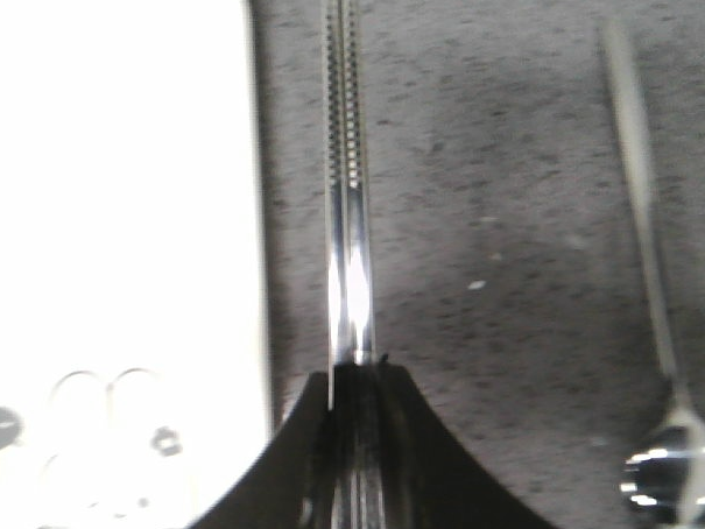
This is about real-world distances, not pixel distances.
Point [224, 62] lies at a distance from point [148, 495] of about 16.2 centimeters.
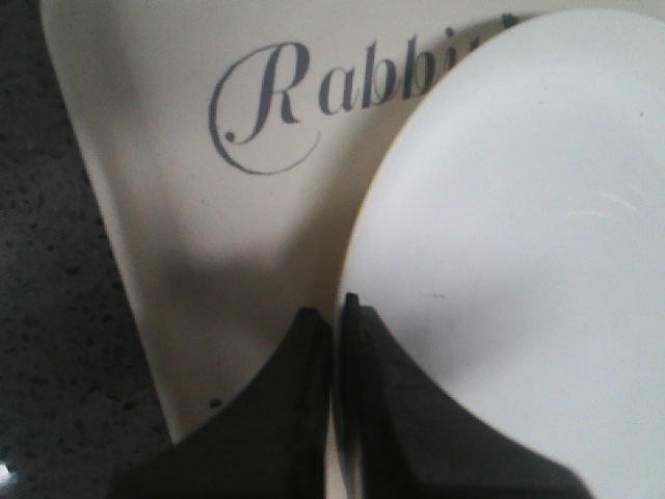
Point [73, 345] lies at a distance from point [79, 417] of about 1.6 centimeters.
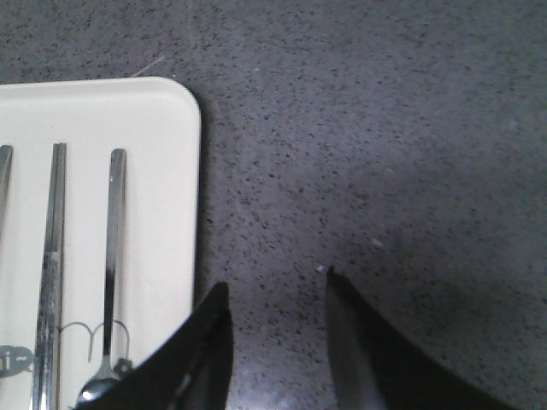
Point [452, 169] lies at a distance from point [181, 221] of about 17.5 centimeters.
